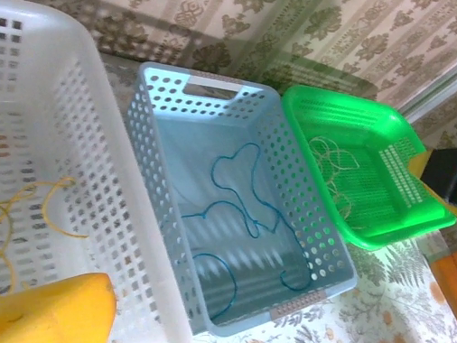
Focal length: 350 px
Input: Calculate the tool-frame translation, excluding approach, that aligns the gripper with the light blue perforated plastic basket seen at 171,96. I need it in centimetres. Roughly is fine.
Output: left by 14 centimetres; down by 5 centimetres
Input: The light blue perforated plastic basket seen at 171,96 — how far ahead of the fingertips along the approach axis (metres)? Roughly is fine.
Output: ~0.36 metres
